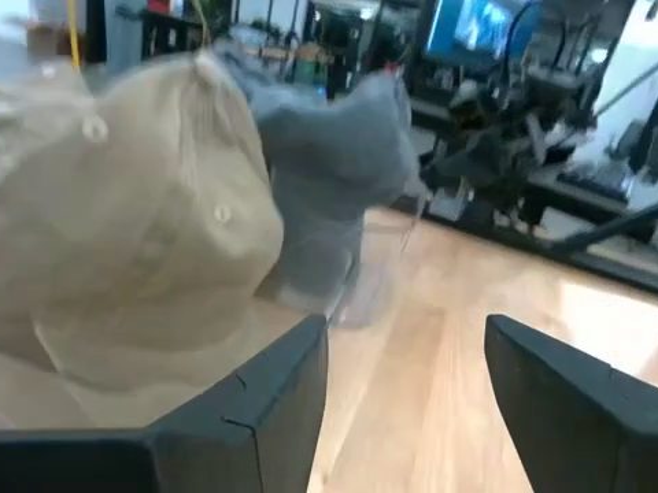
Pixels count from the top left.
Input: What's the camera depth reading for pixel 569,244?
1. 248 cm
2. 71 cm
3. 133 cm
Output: 2
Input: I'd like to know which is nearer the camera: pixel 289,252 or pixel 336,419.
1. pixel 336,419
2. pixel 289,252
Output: 1
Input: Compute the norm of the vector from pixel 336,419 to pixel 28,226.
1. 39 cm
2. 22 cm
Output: 2
